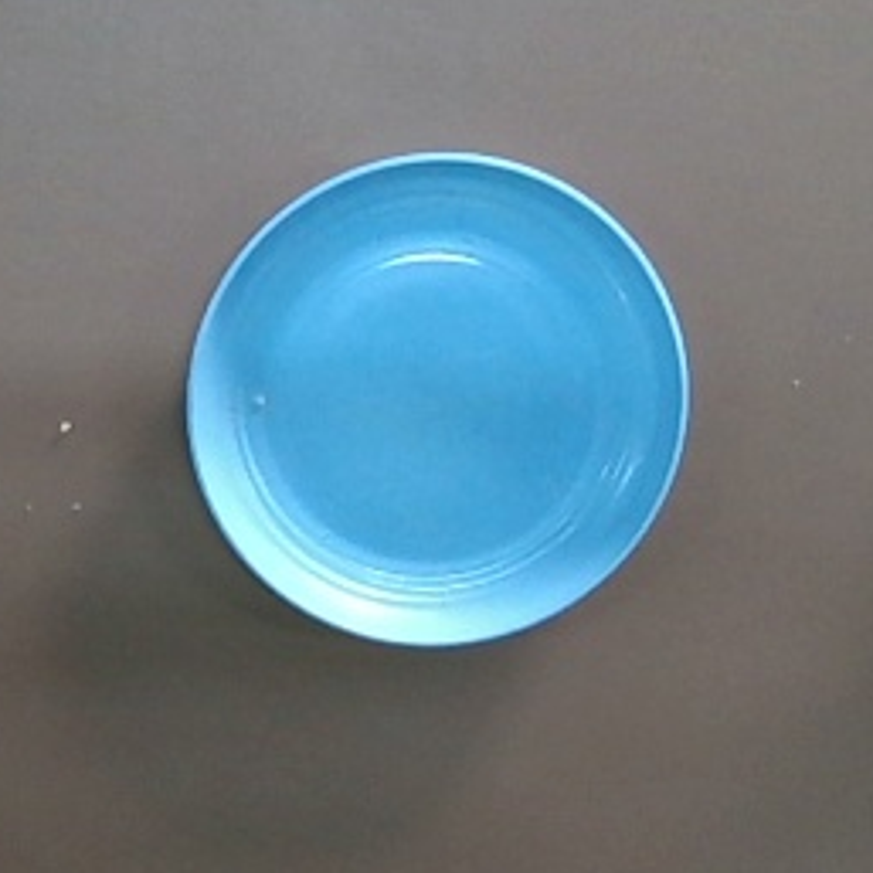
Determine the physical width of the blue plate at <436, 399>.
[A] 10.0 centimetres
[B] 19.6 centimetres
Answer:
B
